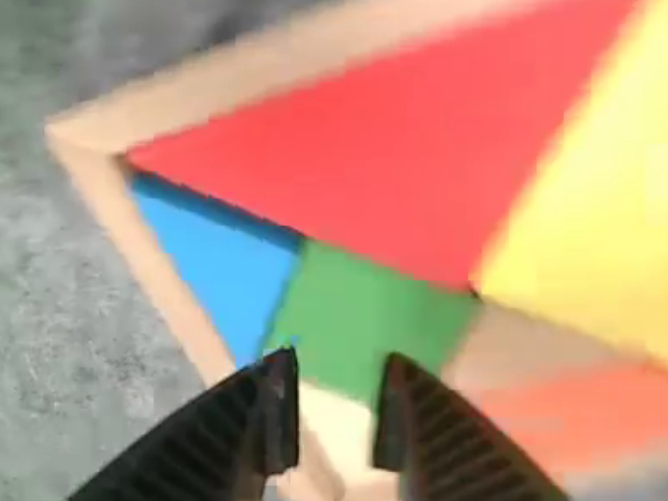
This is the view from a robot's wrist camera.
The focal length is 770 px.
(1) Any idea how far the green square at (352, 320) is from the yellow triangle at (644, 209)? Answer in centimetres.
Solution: Estimated: 6.0 cm.
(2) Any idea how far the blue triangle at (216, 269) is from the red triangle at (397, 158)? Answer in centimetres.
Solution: Estimated: 4.5 cm.
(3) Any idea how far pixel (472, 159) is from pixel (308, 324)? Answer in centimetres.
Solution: Estimated: 4.8 cm.
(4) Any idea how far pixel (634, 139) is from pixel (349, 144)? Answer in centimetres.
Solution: Estimated: 5.0 cm.
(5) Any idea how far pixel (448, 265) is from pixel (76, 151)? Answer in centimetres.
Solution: Estimated: 7.5 cm.
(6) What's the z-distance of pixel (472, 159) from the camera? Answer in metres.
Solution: Looks like 0.139 m.
